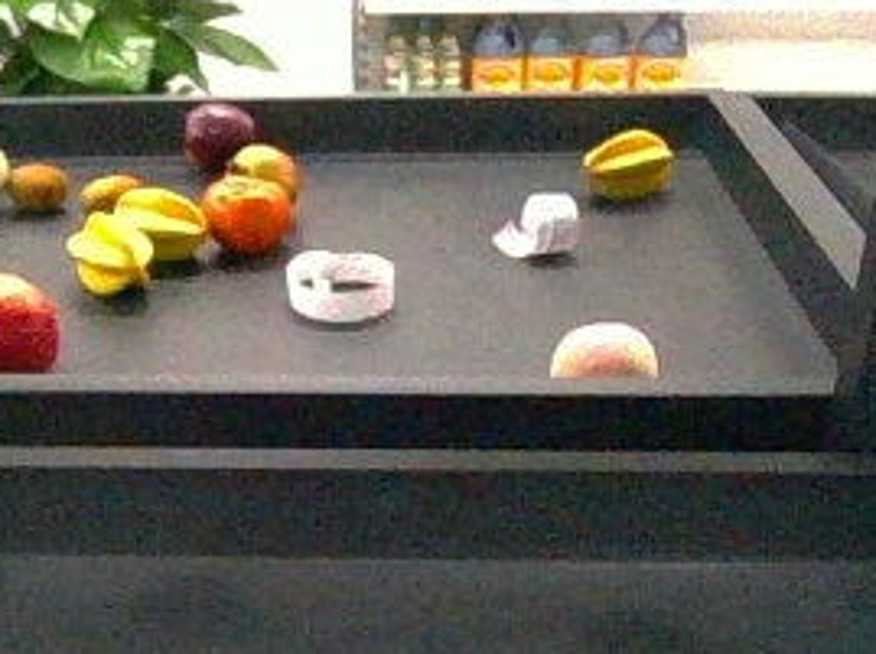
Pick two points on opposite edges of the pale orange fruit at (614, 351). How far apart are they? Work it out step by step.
Physical size: about 7.3 cm
Endpoints: (555, 351), (652, 351)
Size in pixels = 652 - 555 = 97 px
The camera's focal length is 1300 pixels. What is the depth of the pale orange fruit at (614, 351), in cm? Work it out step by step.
Depth = focal length * physical size / size in pixels = 1300 * 7.3 / 97 = 97.8 cm
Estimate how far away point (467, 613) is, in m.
0.792
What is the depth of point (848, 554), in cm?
82.6
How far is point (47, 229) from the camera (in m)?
1.347
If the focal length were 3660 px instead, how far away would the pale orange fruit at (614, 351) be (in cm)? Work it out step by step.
Depth = focal length * physical size / size in pixels = 3660 * 7.3 / 97 = 275.4 cm
